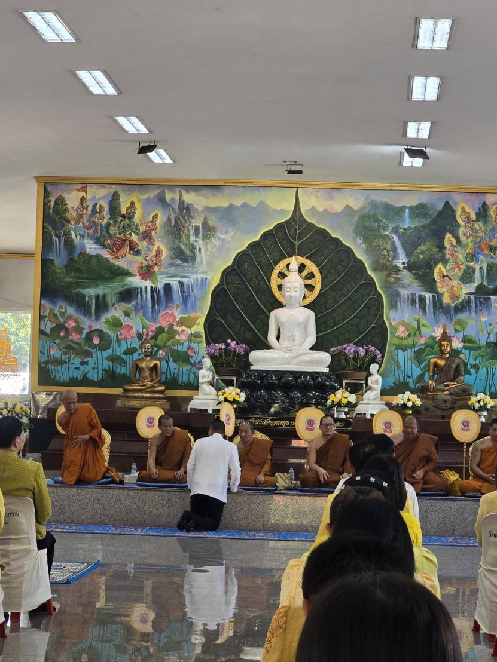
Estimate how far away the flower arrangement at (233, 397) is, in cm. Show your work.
Edges: (217, 393), (245, 398)
True span: about 31.6 cm
Span in pixels = sqrt((245 - 217)^2 + (398 - 393)^2) = 28 px
Focal length: about 1010 px
Depth = focal length * true span / span in pixels = 1010 * 31.6 / 28 = 1139.9 cm
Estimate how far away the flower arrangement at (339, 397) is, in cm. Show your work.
Edges: (327, 397), (356, 397)
True span: about 31.6 cm
Span in pixels = 356 - 327 = 29 px
Depth = focal length * true span / span in pixels = 1010 * 31.6 / 29 = 1100.6 cm
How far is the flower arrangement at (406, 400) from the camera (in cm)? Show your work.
Edges: (391, 402), (421, 402)
True span: about 33.9 cm
Span in pixels = 421 - 391 = 30 px
Depth = focal length * true span / span in pixels = 1010 * 33.9 / 30 = 1141.3 cm
